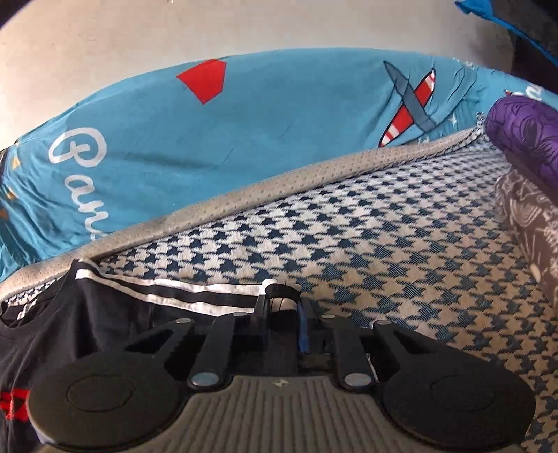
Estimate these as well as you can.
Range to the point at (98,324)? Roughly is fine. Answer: 17cm
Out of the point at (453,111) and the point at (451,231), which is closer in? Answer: the point at (451,231)
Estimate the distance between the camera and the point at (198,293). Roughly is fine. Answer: 19cm
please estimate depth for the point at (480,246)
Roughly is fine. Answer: 19cm
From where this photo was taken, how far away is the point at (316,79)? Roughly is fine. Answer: 28cm
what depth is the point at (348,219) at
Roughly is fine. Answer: 24cm
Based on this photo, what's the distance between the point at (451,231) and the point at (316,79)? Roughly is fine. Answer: 24cm
